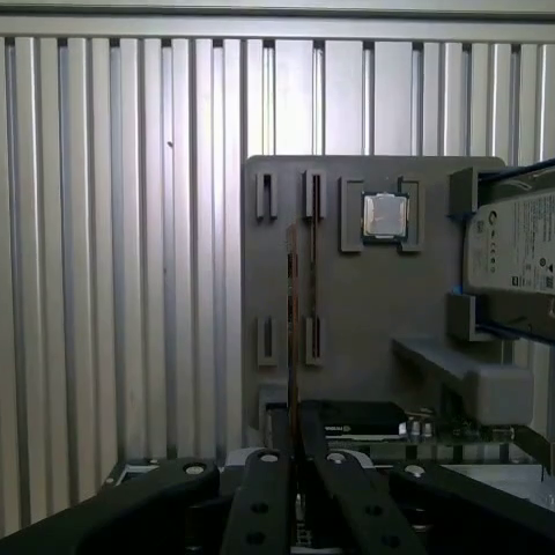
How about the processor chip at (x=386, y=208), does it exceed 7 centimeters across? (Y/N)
N.
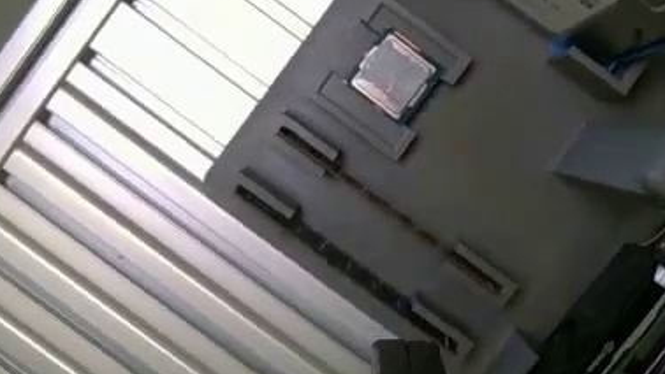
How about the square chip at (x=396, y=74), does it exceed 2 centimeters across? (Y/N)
Y.
